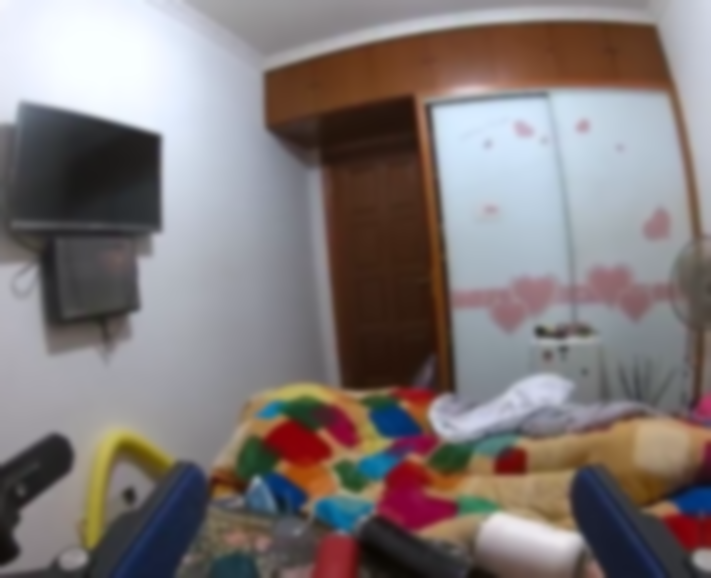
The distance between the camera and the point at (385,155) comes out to 9.9 ft.
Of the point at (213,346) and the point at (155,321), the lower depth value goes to the point at (155,321).
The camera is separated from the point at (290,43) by 7.9 ft.
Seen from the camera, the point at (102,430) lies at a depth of 4.2 ft.
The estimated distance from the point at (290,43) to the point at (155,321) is 6.2 ft.
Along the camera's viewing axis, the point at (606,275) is 6.6 ft out.
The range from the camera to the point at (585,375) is 5.8 ft.
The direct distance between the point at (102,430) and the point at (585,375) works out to 6.7 ft.
